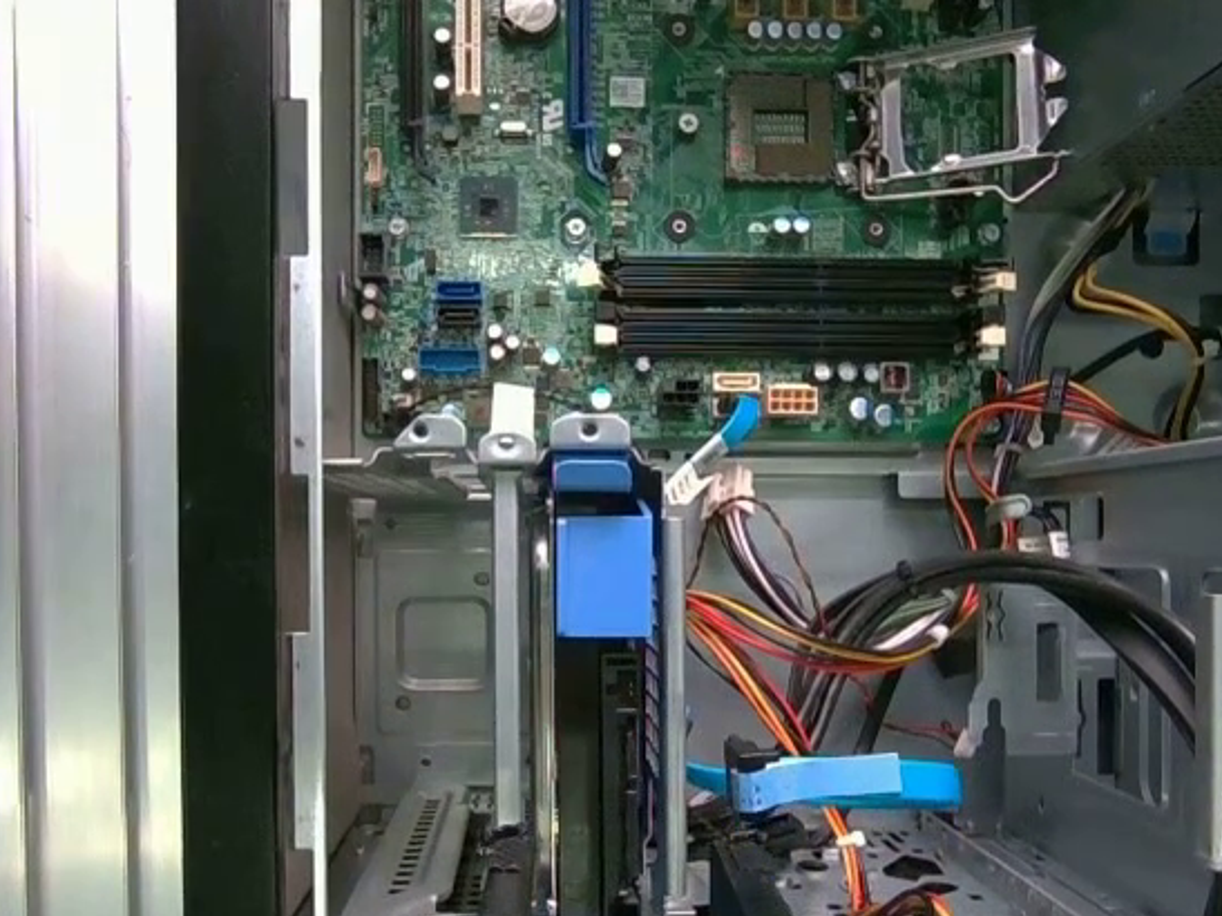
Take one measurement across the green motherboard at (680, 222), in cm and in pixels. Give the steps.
True span: about 24.2 cm
Opposite edges: (358, 222), (1004, 222)
Apparent span = 1004 - 358 = 646 px
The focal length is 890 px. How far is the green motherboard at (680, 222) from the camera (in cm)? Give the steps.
Depth = focal length * true span / apparent span = 890 * 24.2 / 646 = 33.3 cm
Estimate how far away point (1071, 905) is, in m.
0.252
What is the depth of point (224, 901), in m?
0.171
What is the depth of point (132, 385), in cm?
34.2
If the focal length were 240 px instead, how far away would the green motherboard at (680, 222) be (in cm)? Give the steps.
Depth = focal length * true span / apparent span = 240 * 24.2 / 646 = 9.0 cm
